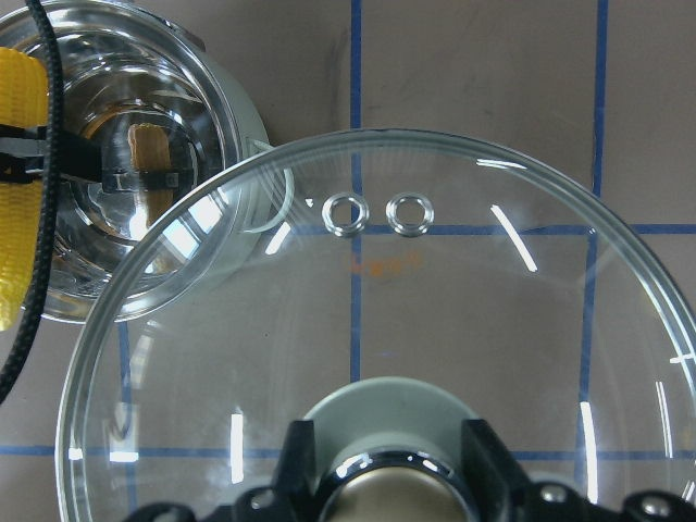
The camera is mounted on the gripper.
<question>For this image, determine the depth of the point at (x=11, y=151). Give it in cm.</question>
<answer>It's 27.9 centimeters away.</answer>
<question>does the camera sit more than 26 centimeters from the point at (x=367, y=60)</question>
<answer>yes</answer>
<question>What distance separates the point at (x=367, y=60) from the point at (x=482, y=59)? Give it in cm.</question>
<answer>Close to 11.1 centimeters.</answer>
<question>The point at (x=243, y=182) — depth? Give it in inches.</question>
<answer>Close to 7.6 inches.</answer>
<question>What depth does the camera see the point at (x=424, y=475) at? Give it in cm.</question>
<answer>Roughly 12.5 centimeters.</answer>
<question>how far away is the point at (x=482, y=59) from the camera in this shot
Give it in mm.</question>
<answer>It's roughly 484 millimeters from the lens.</answer>
